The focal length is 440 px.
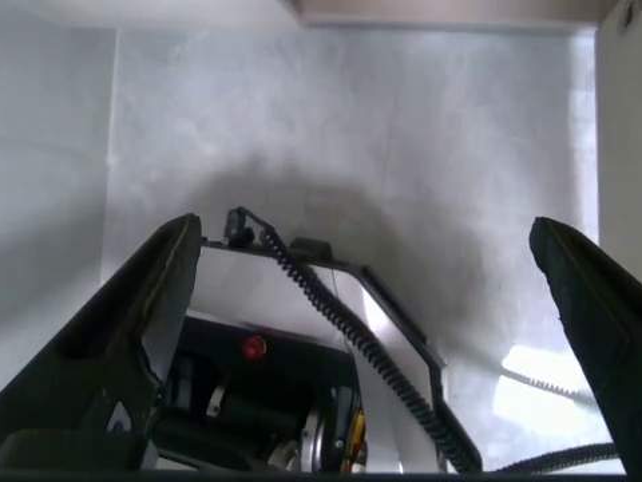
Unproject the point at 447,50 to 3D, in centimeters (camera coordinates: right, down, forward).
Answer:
(19.5, -29.5, 66.2)

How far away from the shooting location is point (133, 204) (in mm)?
859

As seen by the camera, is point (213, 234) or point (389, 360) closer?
point (389, 360)

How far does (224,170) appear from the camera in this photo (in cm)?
79.4

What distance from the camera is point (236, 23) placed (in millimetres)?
581

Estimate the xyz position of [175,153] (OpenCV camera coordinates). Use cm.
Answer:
(-27.0, -16.3, 81.9)

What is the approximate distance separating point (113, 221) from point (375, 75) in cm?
57.9

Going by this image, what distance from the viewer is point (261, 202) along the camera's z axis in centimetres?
77.9

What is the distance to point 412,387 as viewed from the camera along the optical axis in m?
0.491

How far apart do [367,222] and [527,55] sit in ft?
1.144

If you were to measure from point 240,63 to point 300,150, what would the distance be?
0.188 metres

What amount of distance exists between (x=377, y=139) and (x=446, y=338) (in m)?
0.342

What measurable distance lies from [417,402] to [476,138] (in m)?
0.403

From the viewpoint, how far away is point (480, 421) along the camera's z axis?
0.707 meters

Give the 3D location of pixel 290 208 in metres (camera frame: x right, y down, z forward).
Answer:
(-0.052, -0.057, 0.764)

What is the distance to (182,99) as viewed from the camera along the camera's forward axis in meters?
0.802

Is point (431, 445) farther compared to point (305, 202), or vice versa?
point (305, 202)

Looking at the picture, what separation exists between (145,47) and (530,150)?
0.696m

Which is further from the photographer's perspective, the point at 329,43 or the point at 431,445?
the point at 329,43

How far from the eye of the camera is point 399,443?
51.3 cm

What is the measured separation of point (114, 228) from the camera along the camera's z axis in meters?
0.879
